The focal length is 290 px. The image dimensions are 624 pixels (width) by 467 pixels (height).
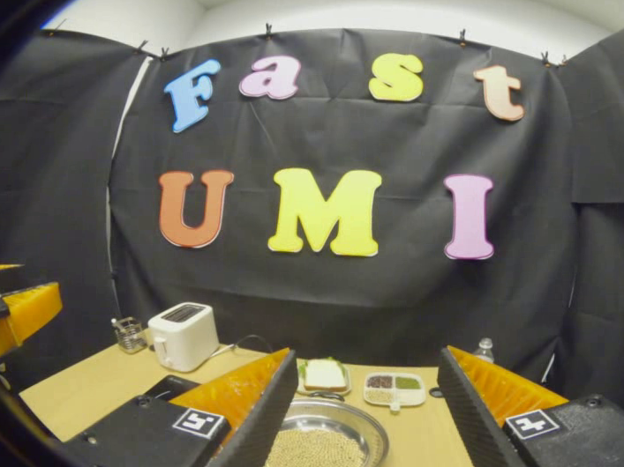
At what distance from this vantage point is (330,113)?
36.38 inches

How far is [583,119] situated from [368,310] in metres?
1.140

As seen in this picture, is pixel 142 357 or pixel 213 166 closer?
pixel 142 357

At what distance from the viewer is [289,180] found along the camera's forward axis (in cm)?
96.0

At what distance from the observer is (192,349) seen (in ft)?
2.282

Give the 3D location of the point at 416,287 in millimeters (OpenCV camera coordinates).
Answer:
(325, 196, 838)

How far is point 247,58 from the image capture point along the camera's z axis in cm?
99.2

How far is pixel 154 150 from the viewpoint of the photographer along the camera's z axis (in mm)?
915

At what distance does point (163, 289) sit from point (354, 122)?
0.948 m

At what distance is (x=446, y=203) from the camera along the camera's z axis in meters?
0.825

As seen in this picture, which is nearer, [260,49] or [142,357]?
[142,357]

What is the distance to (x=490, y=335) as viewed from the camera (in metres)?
0.772

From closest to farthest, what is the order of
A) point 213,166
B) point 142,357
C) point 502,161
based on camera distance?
point 142,357 → point 502,161 → point 213,166

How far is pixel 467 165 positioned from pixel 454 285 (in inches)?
17.89

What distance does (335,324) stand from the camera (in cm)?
89.1

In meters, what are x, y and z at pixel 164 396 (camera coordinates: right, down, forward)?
(-0.349, 0.390, 0.463)

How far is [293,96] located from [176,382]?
42.76 inches

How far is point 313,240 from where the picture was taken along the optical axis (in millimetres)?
925

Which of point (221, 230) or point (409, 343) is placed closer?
point (409, 343)

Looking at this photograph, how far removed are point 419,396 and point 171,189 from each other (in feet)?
3.493

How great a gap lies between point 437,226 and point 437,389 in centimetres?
55.6

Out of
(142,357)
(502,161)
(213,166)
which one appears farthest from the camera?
(213,166)

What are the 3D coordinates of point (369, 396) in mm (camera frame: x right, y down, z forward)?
(121, 452, 576)
